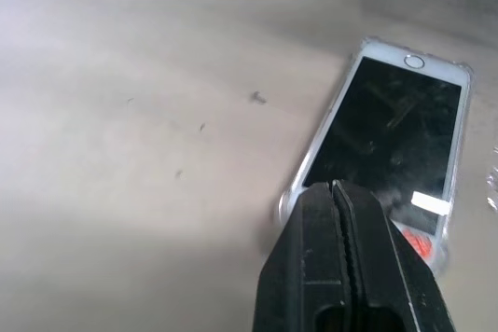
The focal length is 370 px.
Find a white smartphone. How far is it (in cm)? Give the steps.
Location: (388, 137)
Edges: (319, 127), (455, 170)
Size in the image = sqrt((455 - 319)**2 + (170 - 127)**2) = 143 px
Real size ~ 5.8 cm
Depth = focal length * real size / size in the image = 370 * 5.8 / 143 = 15.0 cm
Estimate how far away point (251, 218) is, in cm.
12.5
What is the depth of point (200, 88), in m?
0.162
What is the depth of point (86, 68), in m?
0.162
